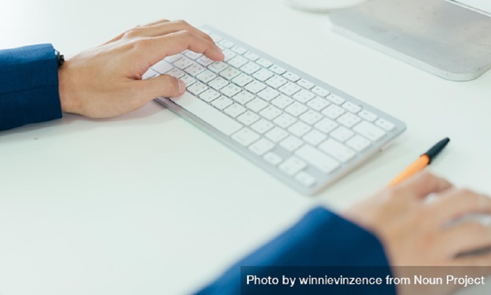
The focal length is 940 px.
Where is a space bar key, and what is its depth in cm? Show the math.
Pixel: (207, 113)
Edge pixels: (172, 98), (237, 130)
Span in pixels = √((237 − 172)² + (130 − 98)²) = 72 px
Actual span ≈ 7.2 cm
Distance = focal length × actual span ÷ span in pixels = 940 × 7.2 ÷ 72 = 94.0 cm
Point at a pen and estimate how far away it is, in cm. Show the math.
Pixel: (421, 162)
Edge pixels: (389, 186), (449, 139)
Span in pixels = √((449 − 389)² + (186 − 139)²) = 76 px
Actual span ≈ 7.0 cm
Distance = focal length × actual span ÷ span in pixels = 940 × 7.0 ÷ 76 = 86.6 cm
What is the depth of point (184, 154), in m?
0.90
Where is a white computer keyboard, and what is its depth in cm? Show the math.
Pixel: (277, 113)
Edge pixels: (153, 66), (375, 152)
Span in pixels = √((375 − 153)² + (152 − 66)²) = 238 px
Actual span ≈ 23.2 cm
Distance = focal length × actual span ÷ span in pixels = 940 × 23.2 ÷ 238 = 91.6 cm
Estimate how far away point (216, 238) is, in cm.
80.7
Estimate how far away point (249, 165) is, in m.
0.88
